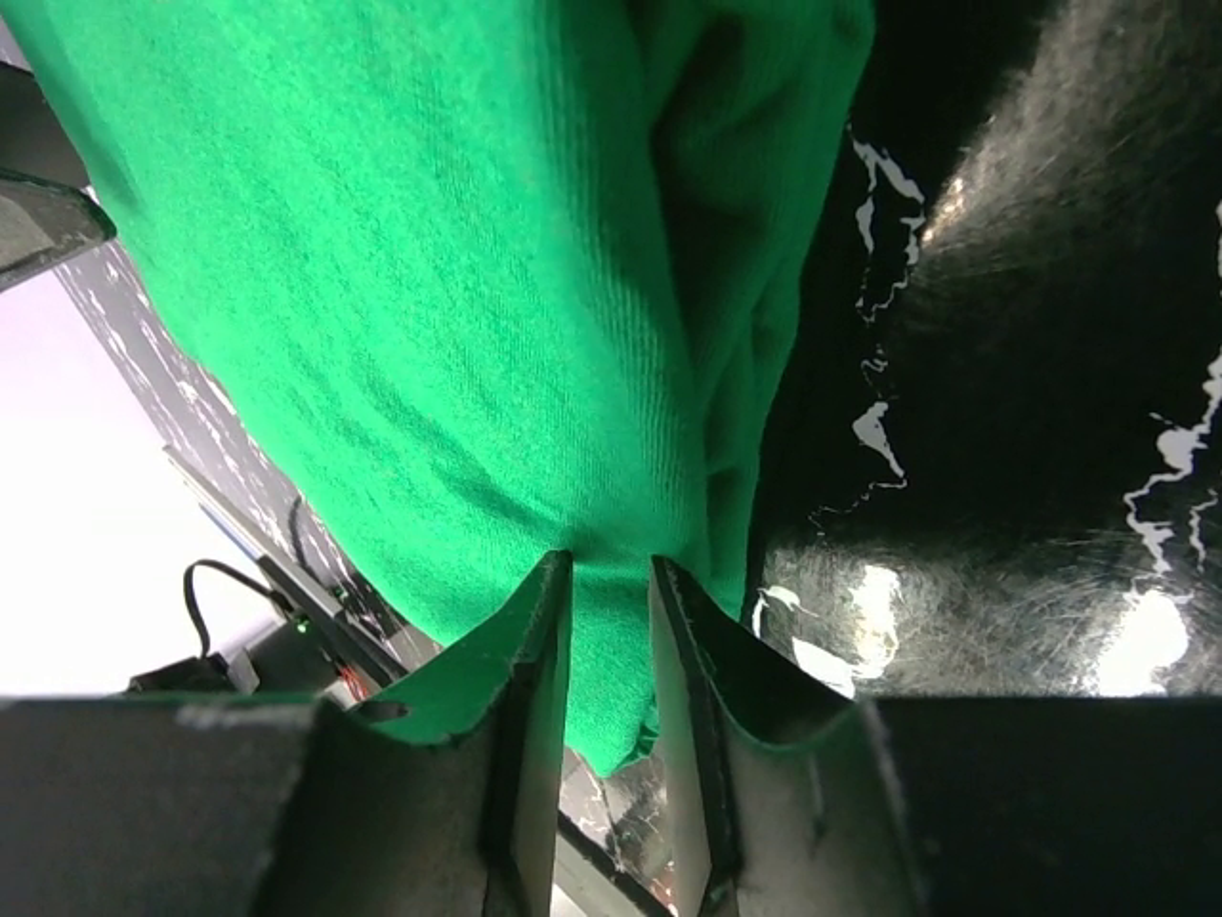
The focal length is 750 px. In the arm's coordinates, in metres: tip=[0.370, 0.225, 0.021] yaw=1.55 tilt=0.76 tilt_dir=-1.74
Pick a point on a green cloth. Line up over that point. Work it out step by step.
Green cloth: pixel (478, 249)
Where the gripper would land: (609, 564)
Gap right in the picture ≈ -0.012 m
Gap up in the picture ≈ 0.068 m
Picture right, in the arm's axes = (cos(yaw), sin(yaw)) = (cos(1.55), sin(1.55)) = (0.021, 1.000)
Picture up, in the arm's axes = (-sin(yaw), cos(yaw)) = (-1.000, 0.021)
Move = gap right × picture right + gap up × picture up = -0.012 × (0.021, 1.000) + 0.068 × (-1.000, 0.021) = (-0.068, -0.011) m
Target = tip + move = (0.370, 0.225) + (-0.068, -0.011) = (0.302, 0.214) m
Distance to move = √((-0.068)² + (-0.011)²) = 0.069 m
Lined up before the move (within 0.02 m)? 0.069 ≥ 0.02, so no
